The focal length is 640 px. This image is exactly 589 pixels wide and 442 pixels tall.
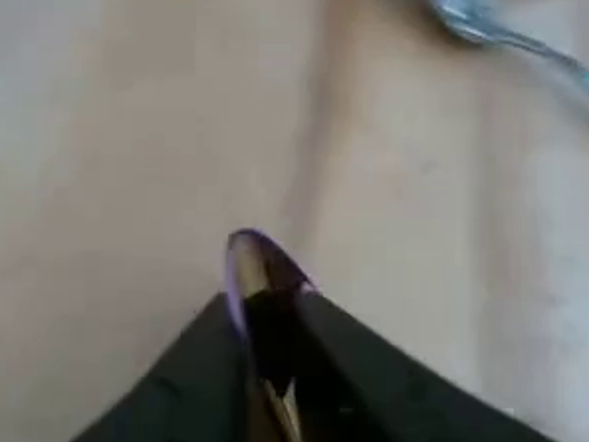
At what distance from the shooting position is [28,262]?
0.094 meters

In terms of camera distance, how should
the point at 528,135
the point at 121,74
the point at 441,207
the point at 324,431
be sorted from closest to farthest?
the point at 324,431, the point at 121,74, the point at 441,207, the point at 528,135

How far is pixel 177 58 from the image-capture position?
0.402 ft

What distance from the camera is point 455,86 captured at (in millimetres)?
157

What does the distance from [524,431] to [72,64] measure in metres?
0.092

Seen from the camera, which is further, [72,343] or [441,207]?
[441,207]

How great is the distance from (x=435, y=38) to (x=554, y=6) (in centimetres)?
6.4

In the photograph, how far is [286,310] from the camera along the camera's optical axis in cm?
10.2

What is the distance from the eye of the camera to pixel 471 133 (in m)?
0.151

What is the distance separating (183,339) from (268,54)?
0.071 m

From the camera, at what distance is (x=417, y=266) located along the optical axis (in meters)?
0.126

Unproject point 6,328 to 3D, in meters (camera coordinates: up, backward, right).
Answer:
(-0.016, -0.092, -0.043)

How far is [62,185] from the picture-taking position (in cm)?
10.1

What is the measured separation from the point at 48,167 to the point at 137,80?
0.025 metres

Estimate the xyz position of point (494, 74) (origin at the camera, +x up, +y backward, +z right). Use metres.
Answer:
(0.037, -0.168, 0.049)

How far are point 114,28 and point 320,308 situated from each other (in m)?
0.067

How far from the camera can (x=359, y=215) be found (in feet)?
0.413

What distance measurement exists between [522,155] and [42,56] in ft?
0.356

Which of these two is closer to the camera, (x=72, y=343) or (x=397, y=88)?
(x=72, y=343)

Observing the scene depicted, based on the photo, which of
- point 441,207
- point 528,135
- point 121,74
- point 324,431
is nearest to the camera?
point 324,431

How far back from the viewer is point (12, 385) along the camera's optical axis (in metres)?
0.089

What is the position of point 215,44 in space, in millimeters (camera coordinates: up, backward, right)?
(36, -128, -16)

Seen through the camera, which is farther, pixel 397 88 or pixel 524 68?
pixel 524 68
